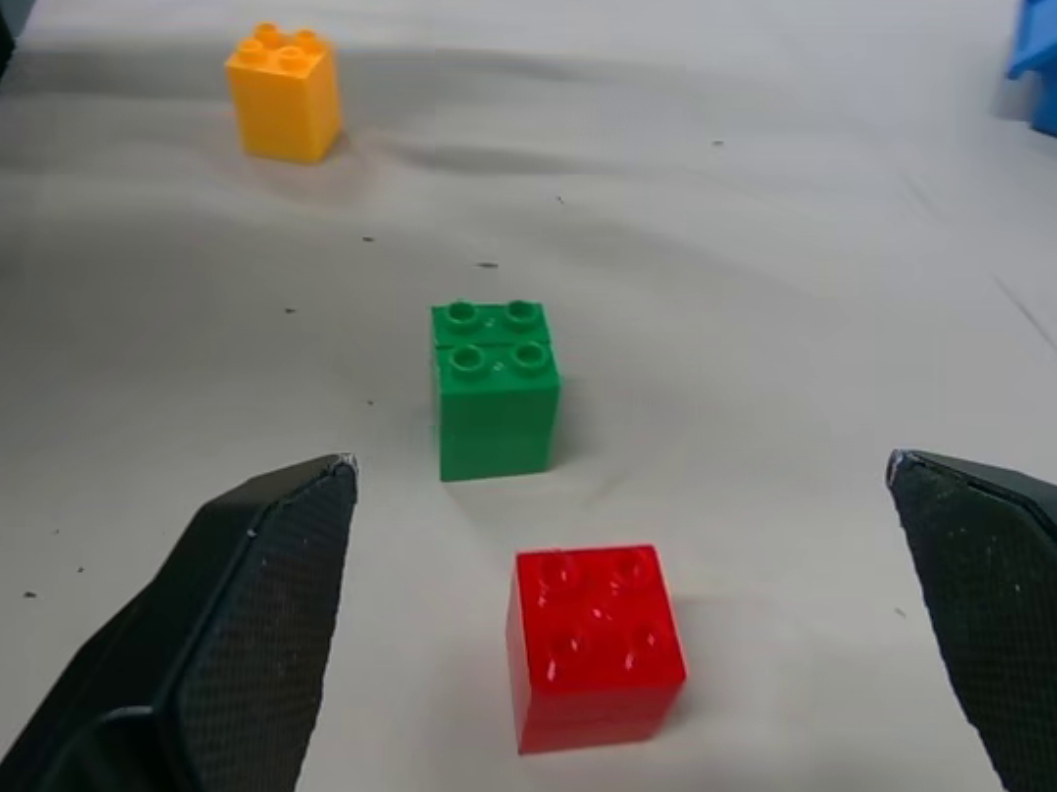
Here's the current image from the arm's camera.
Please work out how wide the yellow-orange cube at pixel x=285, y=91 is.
approximately 3.9 cm
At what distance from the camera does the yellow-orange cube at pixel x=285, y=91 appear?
approximately 26.8 cm
